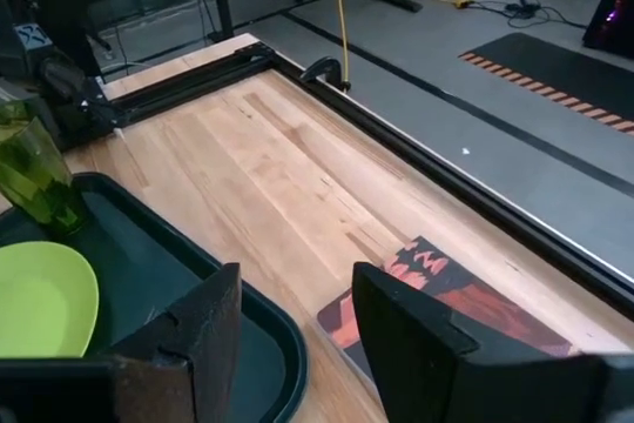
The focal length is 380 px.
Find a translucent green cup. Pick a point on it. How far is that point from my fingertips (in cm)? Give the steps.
Where the fingertips would meet: pixel (303, 276), depth ≈ 10.9 cm
Translucent green cup: pixel (1, 140), depth ≈ 41.0 cm
Forward = object depth − fingertip depth = 41.0 − 10.9 = 30.1 cm
Right of the fingertips ≈ -29.8 cm
Down from the fingertips ≈ -9.5 cm
Total distance = √(forward² + right² + down²) = √(30.1² + (-29.8)² + (-9.5)²) = 43.4 cm
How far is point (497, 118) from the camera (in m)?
1.912
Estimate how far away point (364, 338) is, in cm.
9.5
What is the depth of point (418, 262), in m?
0.393
